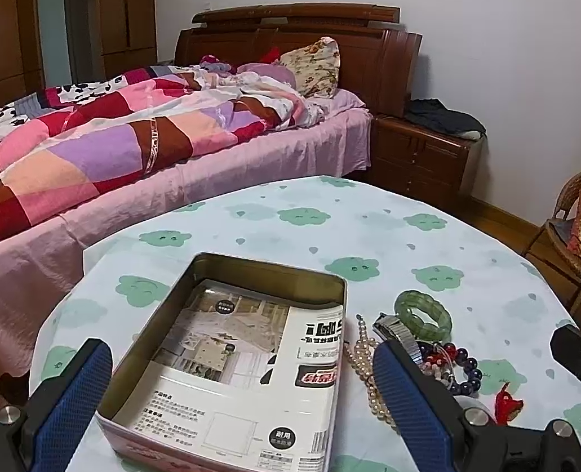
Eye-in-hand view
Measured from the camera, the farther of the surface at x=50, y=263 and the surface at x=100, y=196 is the surface at x=100, y=196.
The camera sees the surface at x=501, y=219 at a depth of 174 centimetres.
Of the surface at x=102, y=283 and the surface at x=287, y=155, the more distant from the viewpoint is the surface at x=287, y=155.
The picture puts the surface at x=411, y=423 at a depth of 8 centimetres.
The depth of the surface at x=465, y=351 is 29 centimetres.
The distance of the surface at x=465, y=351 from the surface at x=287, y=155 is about 108 centimetres.
